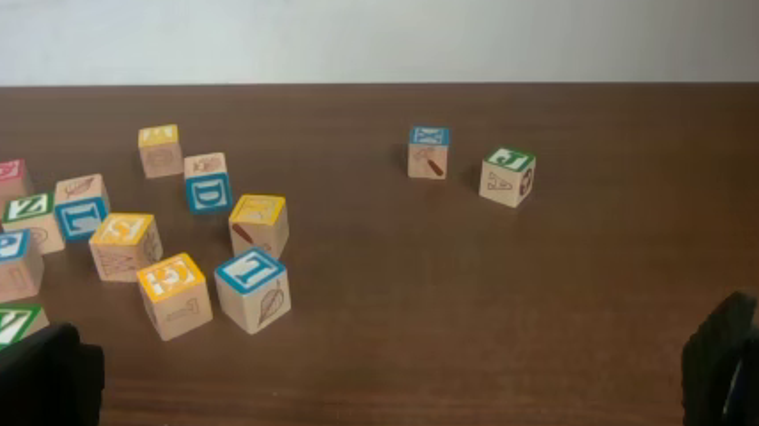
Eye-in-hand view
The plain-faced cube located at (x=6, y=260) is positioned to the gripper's left.
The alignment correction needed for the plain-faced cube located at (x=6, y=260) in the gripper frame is 213 millimetres to the left and 128 millimetres down.
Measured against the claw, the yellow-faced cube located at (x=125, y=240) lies left.
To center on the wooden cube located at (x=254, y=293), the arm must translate left.
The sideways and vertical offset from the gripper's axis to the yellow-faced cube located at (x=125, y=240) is 148 millimetres to the left and 125 millimetres down.
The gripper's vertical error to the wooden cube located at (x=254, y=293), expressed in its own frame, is 130 millimetres down.
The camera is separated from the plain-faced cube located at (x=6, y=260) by 337 millimetres.
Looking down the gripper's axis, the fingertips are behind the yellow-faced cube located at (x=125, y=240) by 222 millimetres.
